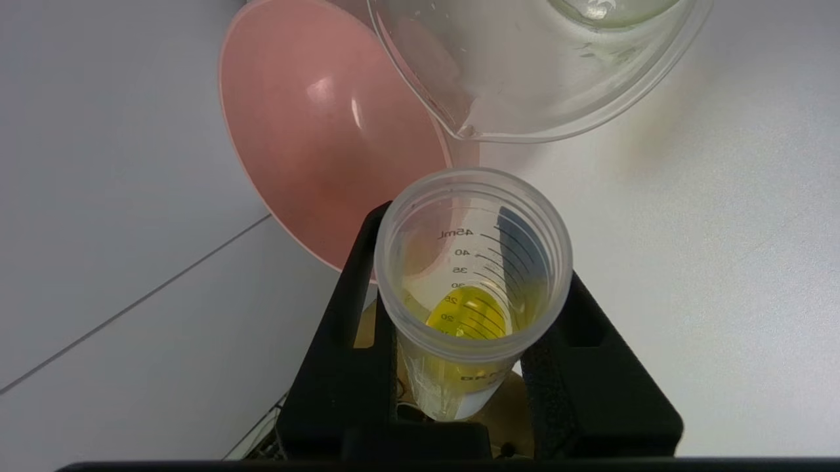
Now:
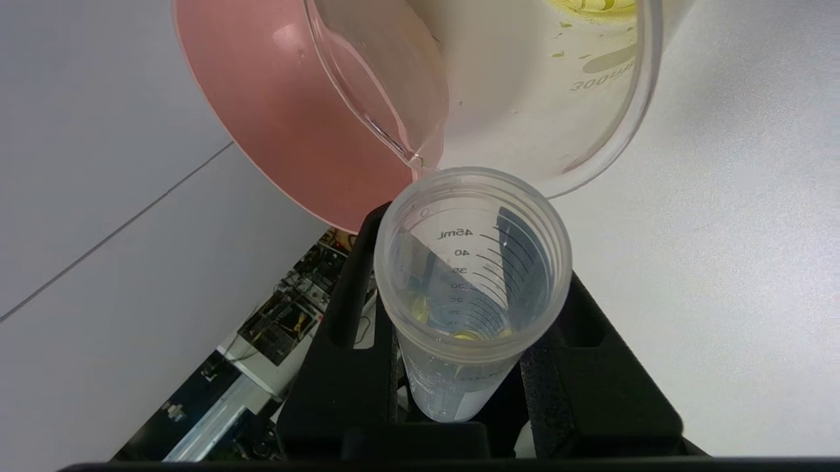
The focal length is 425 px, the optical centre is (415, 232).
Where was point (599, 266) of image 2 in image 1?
[646, 315]
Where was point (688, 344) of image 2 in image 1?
[768, 404]
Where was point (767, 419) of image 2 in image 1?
out of view
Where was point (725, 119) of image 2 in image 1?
[759, 119]
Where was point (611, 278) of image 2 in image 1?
[662, 329]
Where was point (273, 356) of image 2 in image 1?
out of view
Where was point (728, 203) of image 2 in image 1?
[781, 212]
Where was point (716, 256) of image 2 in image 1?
[780, 279]
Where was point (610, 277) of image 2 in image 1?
[661, 327]
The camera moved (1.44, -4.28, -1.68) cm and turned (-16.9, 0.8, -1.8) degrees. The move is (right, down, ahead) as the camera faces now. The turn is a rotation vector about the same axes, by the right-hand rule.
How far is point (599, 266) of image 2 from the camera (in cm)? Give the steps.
In image 1: (646, 315)
Lens distortion: small
Without the rotation = (646, 315) rotated by (16.9, -0.8, 1.8) degrees = (634, 195)
Parallax in y = 195 - 266 = -71 px
Pixels from centre = 195 - 232 = -37 px
Depth = (focal length * move down - pixels from centre * move ahead) / parallax = (425 * (-4.28) - (-37) * (-1.68)) / (-71) = (-1819 - 62.16) / (-71) = -1881.16 / (-71) = 26.5 cm
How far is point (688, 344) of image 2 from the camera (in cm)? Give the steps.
In image 1: (768, 404)
Lens distortion: small
Without the rotation = (768, 404) rotated by (16.9, -0.8, 1.8) degrees = (730, 279)
Parallax in y = 279 - 344 = -65 px
Pixels from centre = 279 - 232 = 47 px
Depth = (focal length * move down - pixels from centre * move ahead) / parallax = (425 * (-4.28) - 47 * (-1.68)) / (-65) = (-1819 - (-78.96)) / (-65) = -1740.04 / (-65) = 26.8 cm
